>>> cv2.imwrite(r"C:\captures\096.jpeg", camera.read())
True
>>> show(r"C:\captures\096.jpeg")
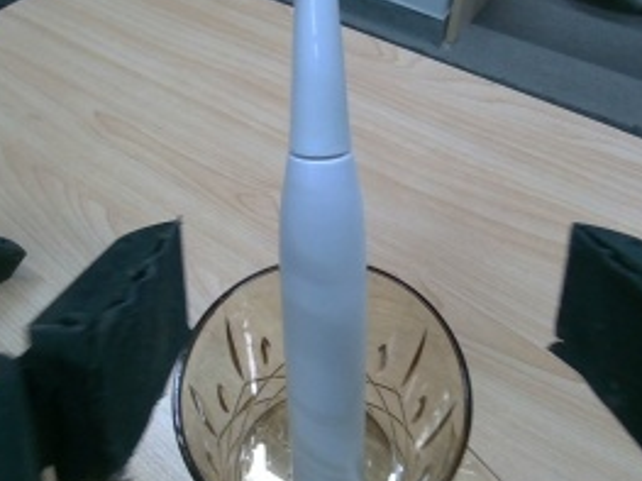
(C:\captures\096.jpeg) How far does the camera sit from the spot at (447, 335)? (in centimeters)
14.5 centimetres.

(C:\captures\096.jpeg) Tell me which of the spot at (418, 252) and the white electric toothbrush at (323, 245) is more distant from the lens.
The spot at (418, 252).

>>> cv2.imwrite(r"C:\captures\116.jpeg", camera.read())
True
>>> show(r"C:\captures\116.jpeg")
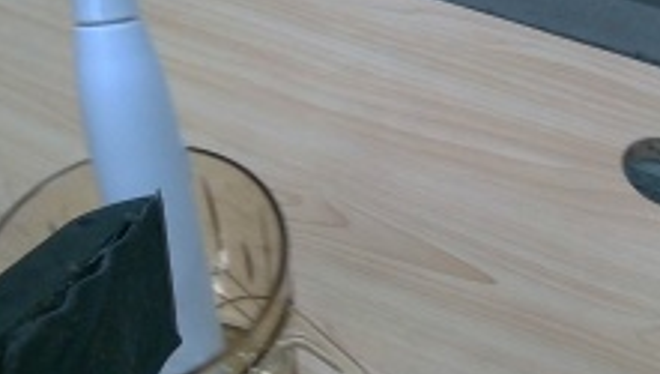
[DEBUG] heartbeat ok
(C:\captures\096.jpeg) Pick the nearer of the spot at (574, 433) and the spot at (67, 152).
The spot at (574, 433).

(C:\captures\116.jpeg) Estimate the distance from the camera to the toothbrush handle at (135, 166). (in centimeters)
17.1 centimetres.

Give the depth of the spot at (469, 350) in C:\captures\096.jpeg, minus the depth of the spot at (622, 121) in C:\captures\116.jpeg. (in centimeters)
-8.5 centimetres.

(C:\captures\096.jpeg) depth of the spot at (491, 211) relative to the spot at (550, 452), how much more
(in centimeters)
7.7 centimetres.

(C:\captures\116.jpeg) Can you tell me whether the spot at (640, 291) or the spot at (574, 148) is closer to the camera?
The spot at (640, 291).

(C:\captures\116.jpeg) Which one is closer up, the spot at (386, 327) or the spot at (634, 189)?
The spot at (386, 327).

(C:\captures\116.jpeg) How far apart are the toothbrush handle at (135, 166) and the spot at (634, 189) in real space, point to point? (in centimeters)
24.3 centimetres.

